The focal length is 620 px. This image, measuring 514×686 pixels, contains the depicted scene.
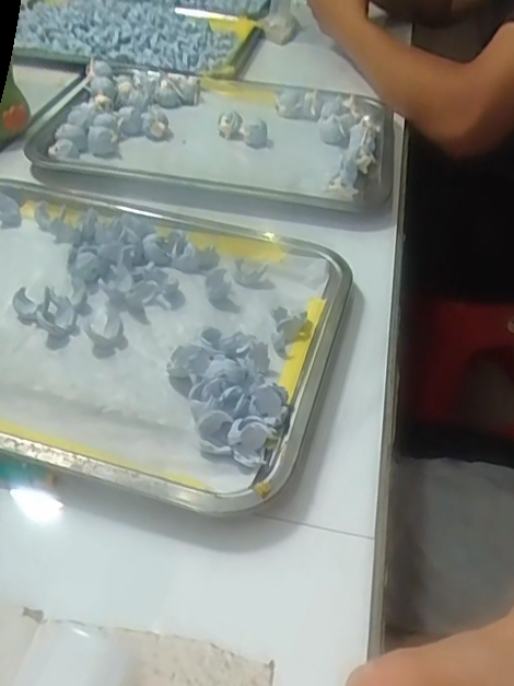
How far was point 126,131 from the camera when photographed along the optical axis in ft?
2.147

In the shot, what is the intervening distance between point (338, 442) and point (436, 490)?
0.513 metres

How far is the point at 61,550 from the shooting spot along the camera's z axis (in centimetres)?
31.9

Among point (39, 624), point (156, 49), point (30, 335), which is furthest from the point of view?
point (156, 49)

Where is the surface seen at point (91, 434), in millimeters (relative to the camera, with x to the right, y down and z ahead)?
(-98, 55, 366)

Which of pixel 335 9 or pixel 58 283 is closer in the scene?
pixel 58 283

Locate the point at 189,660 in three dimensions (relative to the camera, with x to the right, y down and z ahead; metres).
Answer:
(-0.031, 0.144, 0.277)

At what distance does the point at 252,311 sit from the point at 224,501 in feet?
0.572

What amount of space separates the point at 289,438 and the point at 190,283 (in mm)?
172

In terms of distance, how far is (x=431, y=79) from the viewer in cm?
71.1

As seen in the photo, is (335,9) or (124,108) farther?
(335,9)

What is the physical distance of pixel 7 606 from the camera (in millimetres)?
289

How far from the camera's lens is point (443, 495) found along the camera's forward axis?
830mm

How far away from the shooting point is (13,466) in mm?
340

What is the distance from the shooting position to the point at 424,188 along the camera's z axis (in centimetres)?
87.1

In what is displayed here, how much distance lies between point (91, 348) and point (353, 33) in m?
0.592

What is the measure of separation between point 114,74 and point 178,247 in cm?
35.2

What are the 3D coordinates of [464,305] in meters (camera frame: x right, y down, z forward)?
(0.335, -0.060, 0.993)

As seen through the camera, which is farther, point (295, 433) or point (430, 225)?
point (430, 225)

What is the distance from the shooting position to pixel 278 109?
731mm

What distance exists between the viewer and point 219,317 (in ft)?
1.481

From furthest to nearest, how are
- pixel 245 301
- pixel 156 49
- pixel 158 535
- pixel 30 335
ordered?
pixel 156 49 → pixel 245 301 → pixel 30 335 → pixel 158 535

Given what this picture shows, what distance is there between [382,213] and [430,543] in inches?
17.25
